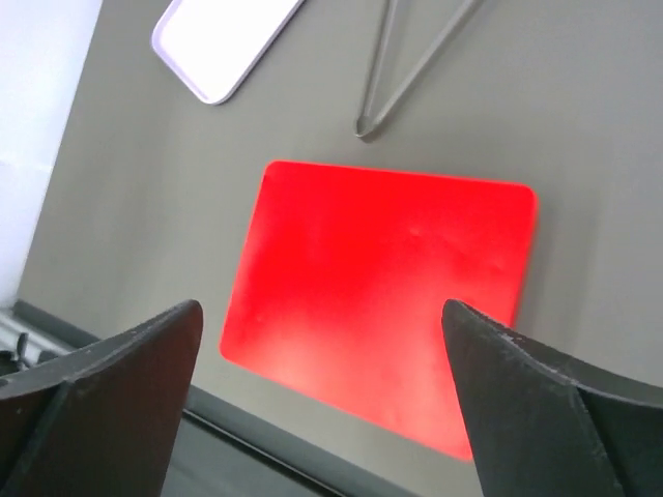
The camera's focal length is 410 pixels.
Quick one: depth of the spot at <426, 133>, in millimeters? 405 millimeters
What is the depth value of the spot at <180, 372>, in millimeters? 127 millimeters
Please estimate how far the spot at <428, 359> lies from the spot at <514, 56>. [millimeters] 293 millimeters
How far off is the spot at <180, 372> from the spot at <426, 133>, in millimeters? 349 millimeters
